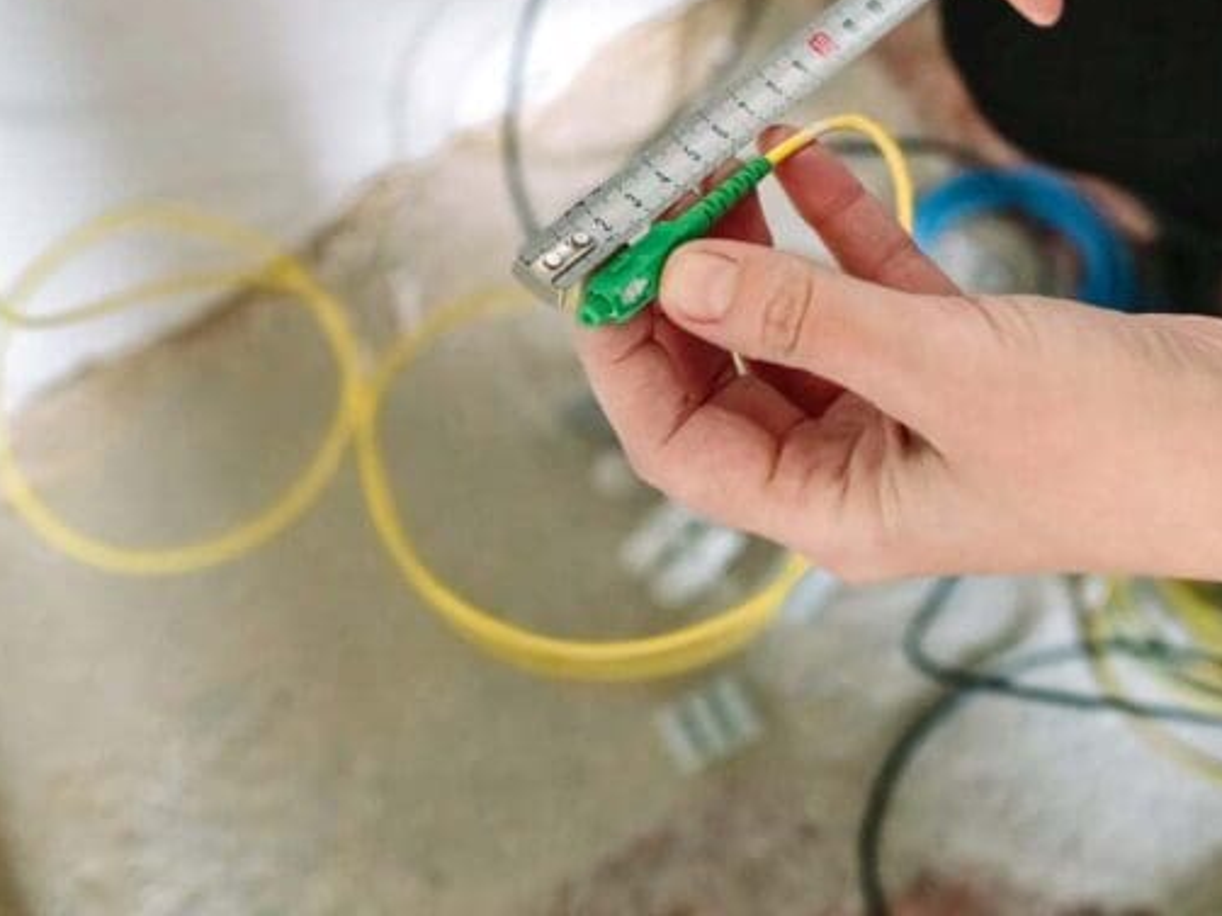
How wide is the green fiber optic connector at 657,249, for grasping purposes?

0.9 cm.

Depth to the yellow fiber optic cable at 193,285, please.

90.4 cm.

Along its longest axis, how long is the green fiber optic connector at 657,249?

6.5 cm.

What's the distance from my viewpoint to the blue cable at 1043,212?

94.3 cm.

